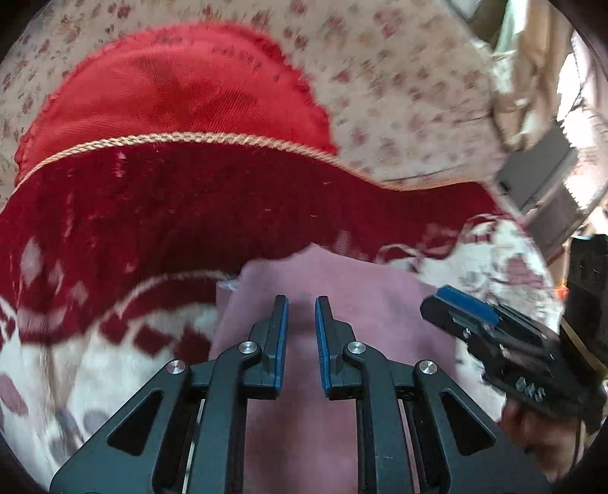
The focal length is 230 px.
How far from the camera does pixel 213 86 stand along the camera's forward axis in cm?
14.0

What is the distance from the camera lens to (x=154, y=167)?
12.5 centimetres

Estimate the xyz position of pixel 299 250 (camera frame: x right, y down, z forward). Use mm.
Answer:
(-2, 2, 184)

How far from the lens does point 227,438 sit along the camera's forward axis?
0.134 feet

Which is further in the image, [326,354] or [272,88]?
[272,88]

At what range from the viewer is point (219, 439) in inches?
1.59

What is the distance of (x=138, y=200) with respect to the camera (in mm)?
121

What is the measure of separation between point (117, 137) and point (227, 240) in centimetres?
11.6

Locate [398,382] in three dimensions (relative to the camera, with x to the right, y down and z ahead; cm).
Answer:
(3.2, 4.5, 6.4)

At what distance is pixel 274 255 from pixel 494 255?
45.3 centimetres

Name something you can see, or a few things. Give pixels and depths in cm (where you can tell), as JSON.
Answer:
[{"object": "red pillow", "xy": [170, 94], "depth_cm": 12.7}, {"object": "pink garment", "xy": [342, 300]}]

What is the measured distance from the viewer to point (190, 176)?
0.14 metres

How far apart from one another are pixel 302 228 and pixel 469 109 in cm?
55.7

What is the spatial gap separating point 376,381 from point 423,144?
44.3cm

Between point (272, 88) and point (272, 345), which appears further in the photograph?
point (272, 88)

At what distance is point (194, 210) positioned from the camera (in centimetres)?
14.1

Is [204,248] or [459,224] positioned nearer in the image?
[204,248]

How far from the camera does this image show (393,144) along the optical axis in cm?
33.9
